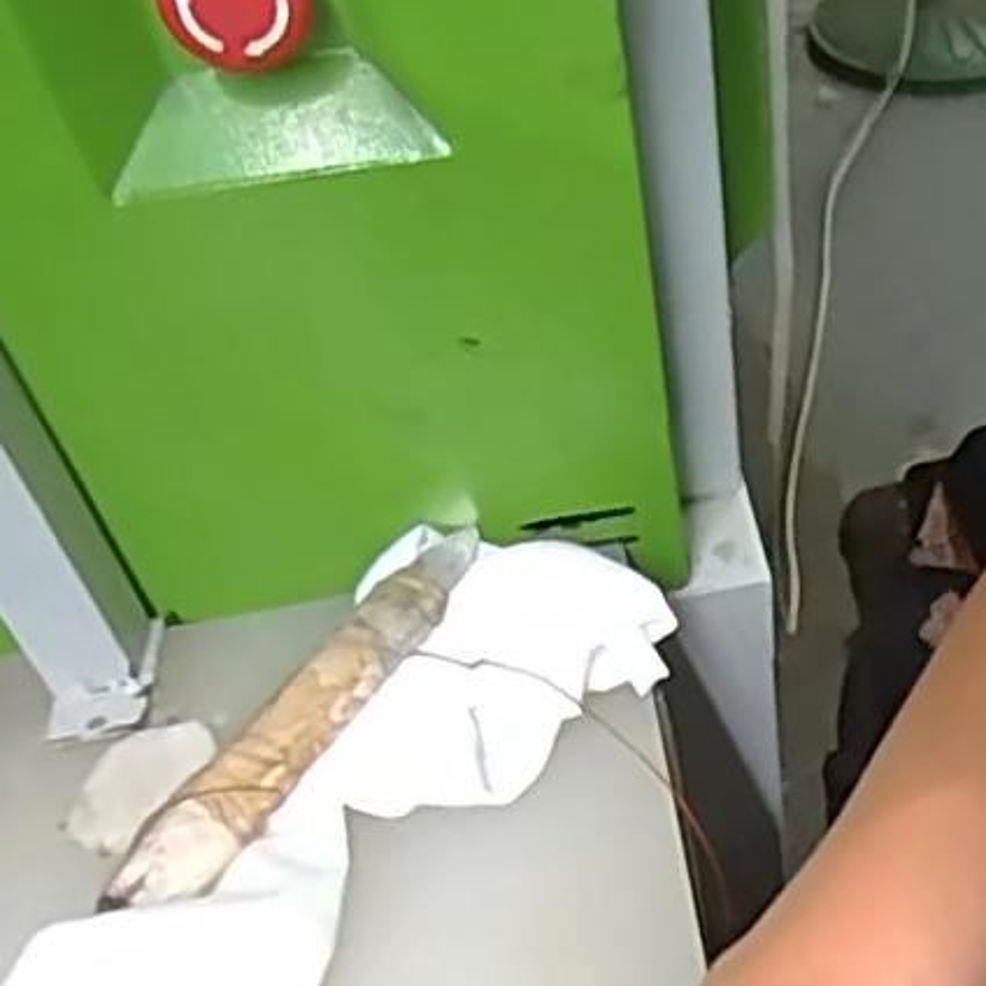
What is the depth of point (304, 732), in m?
0.427
